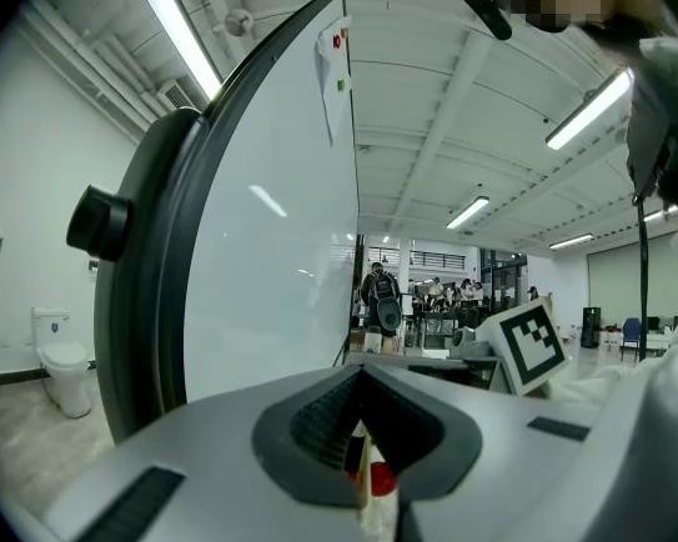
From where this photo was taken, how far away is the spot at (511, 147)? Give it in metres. 1.495 metres.
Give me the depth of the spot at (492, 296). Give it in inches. 124.9 inches.
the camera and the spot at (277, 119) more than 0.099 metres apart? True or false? True.
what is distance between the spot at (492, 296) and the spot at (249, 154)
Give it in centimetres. 450.6 centimetres.
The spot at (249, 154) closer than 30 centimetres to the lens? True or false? True.
